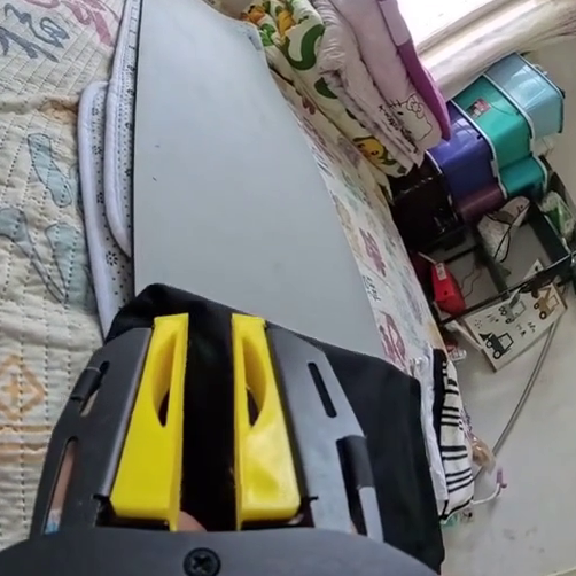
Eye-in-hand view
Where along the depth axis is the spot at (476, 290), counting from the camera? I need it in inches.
It's about 87.6 inches away.
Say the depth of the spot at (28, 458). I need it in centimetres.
10.8 centimetres or so.
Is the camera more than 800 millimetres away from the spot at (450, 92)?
yes
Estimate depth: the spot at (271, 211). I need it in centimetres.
The spot at (271, 211) sits about 39.9 centimetres away.
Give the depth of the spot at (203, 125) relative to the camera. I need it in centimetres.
It's 36.0 centimetres away.
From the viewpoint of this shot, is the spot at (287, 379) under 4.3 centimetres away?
no
